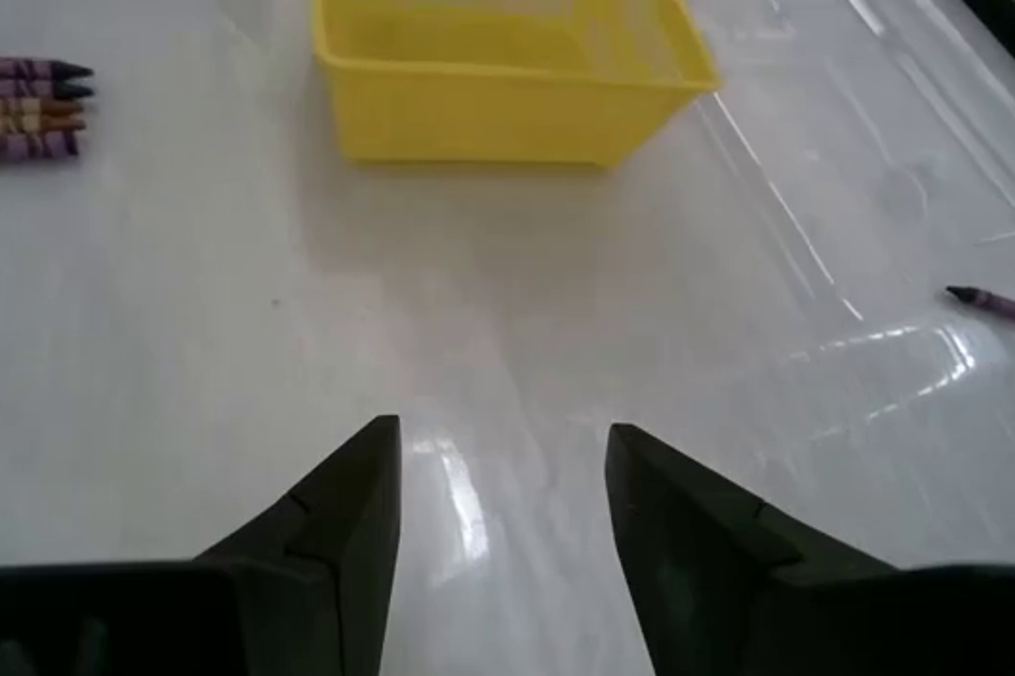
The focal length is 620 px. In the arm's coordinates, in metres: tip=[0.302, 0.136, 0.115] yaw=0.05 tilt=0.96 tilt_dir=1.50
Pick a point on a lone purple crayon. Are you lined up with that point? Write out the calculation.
Lone purple crayon: pixel (1002, 303)
Going straight down, the gripper lands at: (439, 578)
Gap right in the picture ≈ 0.274 m
Gap up in the picture ≈ 0.138 m
Picture right, in the arm's axes = (cos(yaw), sin(yaw)) = (cos(0.05), sin(0.05)) = (0.999, 0.050)
Picture up, in the arm's axes = (-sin(yaw), cos(yaw)) = (-0.050, 0.999)
Move = gap right × picture right + gap up × picture up = 0.274 × (0.999, 0.050) + 0.138 × (-0.050, 0.999) = (0.267, 0.152) m
Goal = tip + move = (0.302, 0.136) + (0.267, 0.152) = (0.569, 0.288) m
Distance to move = √(0.267² + 0.152²) = 0.307 m
Lined up (within 0.02 m)? 0.307 ≥ 0.02, so no
